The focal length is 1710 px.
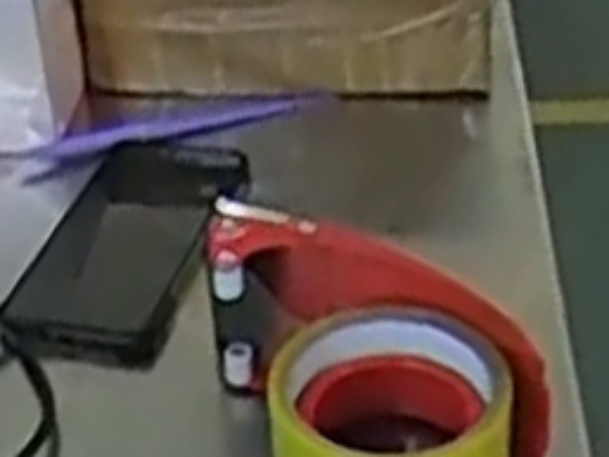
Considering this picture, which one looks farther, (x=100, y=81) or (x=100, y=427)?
(x=100, y=81)

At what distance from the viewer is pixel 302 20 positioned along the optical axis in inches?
35.34

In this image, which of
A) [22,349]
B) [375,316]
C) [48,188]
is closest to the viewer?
[375,316]

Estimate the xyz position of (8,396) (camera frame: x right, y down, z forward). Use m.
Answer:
(-0.132, 0.075, 0.760)

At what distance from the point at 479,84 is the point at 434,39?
39mm

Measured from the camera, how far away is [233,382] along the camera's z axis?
73.9 cm

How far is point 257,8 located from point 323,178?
97mm

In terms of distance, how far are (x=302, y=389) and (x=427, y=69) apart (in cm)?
30.6

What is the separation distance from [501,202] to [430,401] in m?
0.23

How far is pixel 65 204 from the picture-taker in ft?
2.94

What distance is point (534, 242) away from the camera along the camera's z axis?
0.87m

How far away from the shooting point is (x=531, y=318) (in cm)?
87.8

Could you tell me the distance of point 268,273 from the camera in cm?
71.1

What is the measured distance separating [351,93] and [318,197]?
0.204 ft

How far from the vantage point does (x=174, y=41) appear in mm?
905

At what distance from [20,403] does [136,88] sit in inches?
9.49

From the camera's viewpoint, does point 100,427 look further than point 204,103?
No

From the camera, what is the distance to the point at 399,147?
921mm

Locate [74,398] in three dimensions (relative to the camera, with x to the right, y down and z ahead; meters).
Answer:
(-0.101, 0.075, 0.751)

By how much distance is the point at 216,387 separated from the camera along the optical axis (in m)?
0.74

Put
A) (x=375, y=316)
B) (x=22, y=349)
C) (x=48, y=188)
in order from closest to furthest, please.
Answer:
(x=375, y=316) → (x=22, y=349) → (x=48, y=188)

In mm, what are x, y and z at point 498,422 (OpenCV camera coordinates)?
(72, 72, 650)
